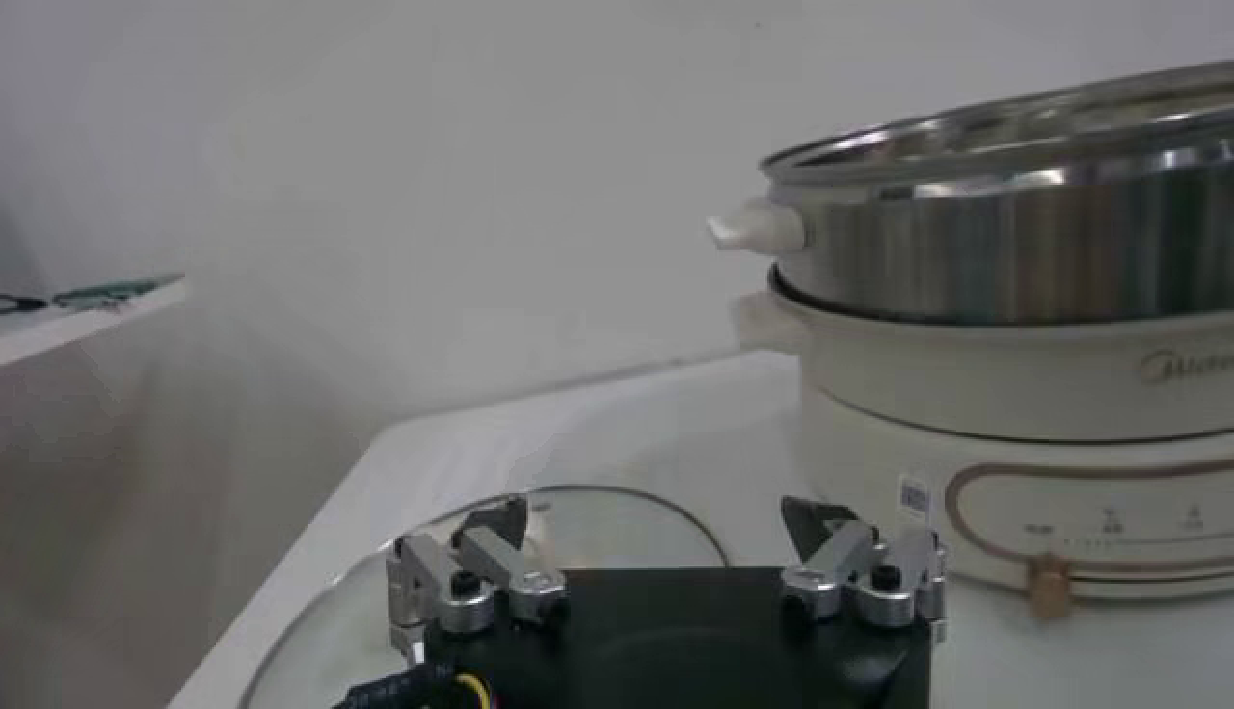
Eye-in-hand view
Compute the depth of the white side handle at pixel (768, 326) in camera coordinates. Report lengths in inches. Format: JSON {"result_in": 14.7}
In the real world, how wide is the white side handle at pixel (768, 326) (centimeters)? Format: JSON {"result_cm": 3.2}
